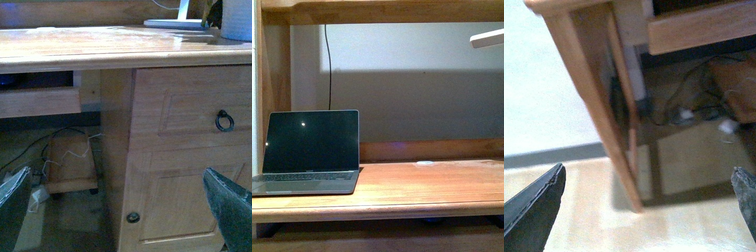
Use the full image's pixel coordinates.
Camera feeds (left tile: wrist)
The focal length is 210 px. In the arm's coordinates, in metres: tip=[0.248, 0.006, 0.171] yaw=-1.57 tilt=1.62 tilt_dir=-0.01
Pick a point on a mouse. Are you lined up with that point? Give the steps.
Mouse: pixel (7, 81)
Where the gripper would land, going straight down: (114, 187)
Error right in the picture: about -0.173 m
Error up in the picture: about 0.293 m
Picture right, in the arm's axes = (cos(yaw), sin(yaw)) = (cos(-1.57), sin(-1.57)) = (0.001, -1.000)
Picture up, in the arm's axes = (-sin(yaw), cos(yaw)) = (1.000, 0.001)
Move = error right * picture right + error up * picture up = -0.173 * (0.001, -1.000) + 0.293 * (1.000, 0.001) = (0.293, 0.173) m
Target = tip + move = (0.248, 0.006) + (0.293, 0.173) = (0.541, 0.179) m
Distance to move = sqrt(0.293^2 + 0.173^2) = 0.340 m
Lined up (within 0.02 m)? 0.340 >= 0.02, so no
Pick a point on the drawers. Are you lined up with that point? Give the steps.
Drawers: pixel (182, 110)
Where the gripper would land, going straight down: (114, 187)
Error right in the picture: about 0.163 m
Error up in the picture: about 0.321 m
Picture right, in the arm's axes = (cos(yaw), sin(yaw)) = (cos(-1.57), sin(-1.57)) = (0.001, -1.000)
Picture up, in the arm's axes = (-sin(yaw), cos(yaw)) = (1.000, 0.001)
Move = error right * picture right + error up * picture up = 0.163 * (0.001, -1.000) + 0.321 * (1.000, 0.001) = (0.321, -0.163) m
Target = tip + move = (0.248, 0.006) + (0.321, -0.163) = (0.569, -0.157) m
Distance to move = sqrt(0.321^2 + (-0.163)^2) = 0.360 m
Lined up (within 0.02 m)? 0.360 >= 0.02, so no
